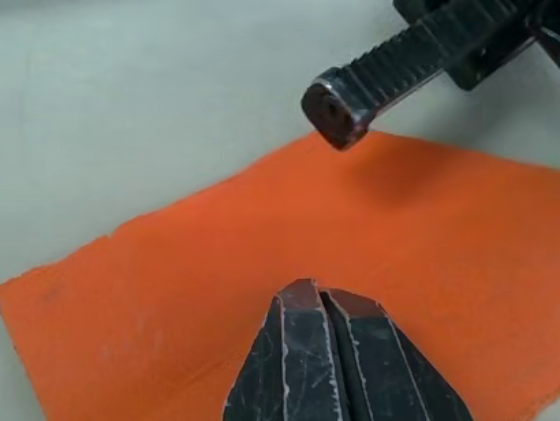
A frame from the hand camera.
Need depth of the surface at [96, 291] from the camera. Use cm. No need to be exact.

11 cm

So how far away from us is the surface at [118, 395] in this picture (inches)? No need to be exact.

4 in

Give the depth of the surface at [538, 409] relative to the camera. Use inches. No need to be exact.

4 in

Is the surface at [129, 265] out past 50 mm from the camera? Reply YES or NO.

YES

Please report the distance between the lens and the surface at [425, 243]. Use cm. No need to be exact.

11 cm

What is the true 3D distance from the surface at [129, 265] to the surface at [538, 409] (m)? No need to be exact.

0.09 m

